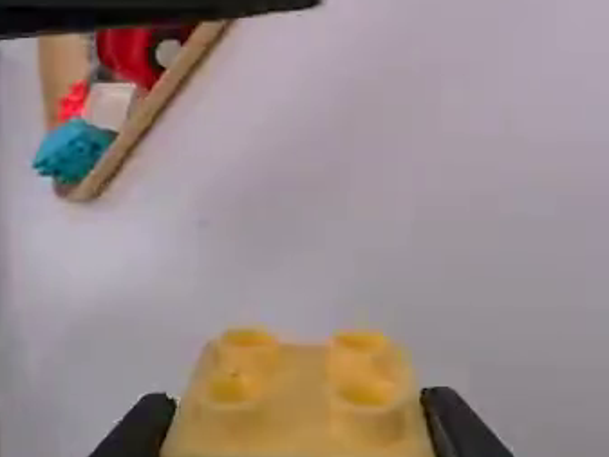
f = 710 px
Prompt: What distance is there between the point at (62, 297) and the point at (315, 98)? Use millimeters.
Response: About 226 mm, straight-line.

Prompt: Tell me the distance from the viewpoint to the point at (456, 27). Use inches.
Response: It's about 10.8 in away.

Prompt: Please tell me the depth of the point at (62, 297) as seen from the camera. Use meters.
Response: Its depth is about 0.450 m.

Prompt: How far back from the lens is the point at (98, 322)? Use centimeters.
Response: 40.6 cm, roughly.

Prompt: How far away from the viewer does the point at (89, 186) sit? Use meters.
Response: 0.446 m.

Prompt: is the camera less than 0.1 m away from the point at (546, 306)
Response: No.

